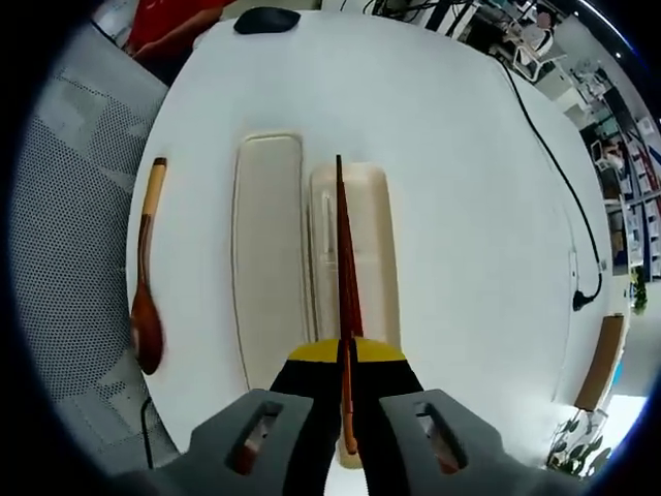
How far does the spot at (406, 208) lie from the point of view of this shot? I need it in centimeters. Roughly 17.0 cm
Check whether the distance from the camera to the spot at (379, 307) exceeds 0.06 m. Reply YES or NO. YES
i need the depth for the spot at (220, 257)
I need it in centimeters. Roughly 14.2 cm
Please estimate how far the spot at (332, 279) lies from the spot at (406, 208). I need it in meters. Roughly 0.082 m
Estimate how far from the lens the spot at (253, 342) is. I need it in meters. Roughly 0.135 m
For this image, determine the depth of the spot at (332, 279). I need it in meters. Roughly 0.149 m
